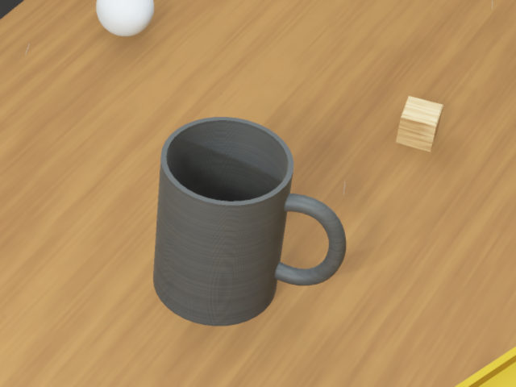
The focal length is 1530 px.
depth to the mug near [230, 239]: 33 inches
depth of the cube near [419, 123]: 39 inches
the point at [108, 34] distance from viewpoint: 42 inches
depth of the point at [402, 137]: 39 inches
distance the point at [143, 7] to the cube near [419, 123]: 8 inches
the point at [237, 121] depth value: 34 inches
